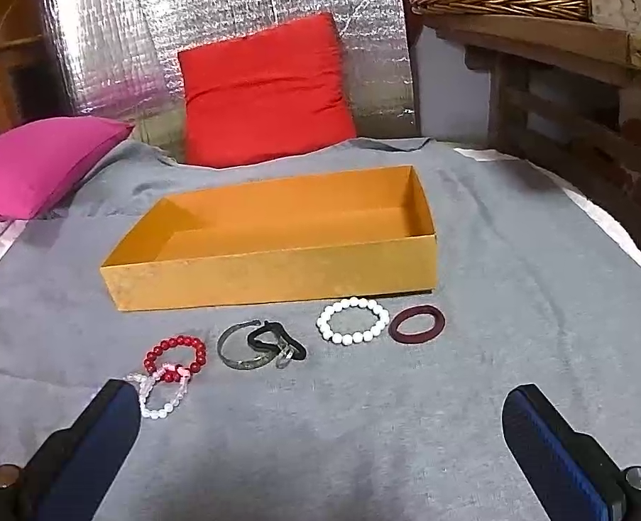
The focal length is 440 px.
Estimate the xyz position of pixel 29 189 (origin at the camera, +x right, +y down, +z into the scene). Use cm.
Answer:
(-49.2, -11.8, 61.2)

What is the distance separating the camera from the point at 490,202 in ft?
1.835

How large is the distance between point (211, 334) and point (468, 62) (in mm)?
1041

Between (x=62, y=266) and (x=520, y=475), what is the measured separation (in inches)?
26.54

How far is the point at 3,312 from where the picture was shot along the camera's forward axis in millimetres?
524

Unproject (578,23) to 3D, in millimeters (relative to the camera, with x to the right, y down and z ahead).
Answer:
(306, -279, 394)

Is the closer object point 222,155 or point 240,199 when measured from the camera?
point 240,199

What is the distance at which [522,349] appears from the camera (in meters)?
0.343

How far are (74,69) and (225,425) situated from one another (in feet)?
3.832

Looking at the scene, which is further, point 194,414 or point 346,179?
point 346,179

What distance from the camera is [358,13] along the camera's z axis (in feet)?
3.277

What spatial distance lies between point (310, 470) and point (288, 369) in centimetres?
10.4

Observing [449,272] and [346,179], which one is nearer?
[449,272]

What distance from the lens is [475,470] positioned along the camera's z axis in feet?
0.854

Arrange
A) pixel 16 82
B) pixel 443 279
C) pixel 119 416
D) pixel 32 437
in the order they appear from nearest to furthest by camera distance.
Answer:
pixel 119 416
pixel 32 437
pixel 443 279
pixel 16 82

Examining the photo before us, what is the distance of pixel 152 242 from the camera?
57.7 centimetres

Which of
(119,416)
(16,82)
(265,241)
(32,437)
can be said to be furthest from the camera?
(16,82)

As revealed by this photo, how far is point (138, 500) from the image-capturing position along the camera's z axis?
26.9cm

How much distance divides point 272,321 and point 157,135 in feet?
3.164

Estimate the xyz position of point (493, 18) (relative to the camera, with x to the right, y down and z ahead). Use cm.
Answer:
(29.5, -41.1, 61.7)

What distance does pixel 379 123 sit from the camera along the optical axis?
1.167m

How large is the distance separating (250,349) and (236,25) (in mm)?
946

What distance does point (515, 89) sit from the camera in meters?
1.045
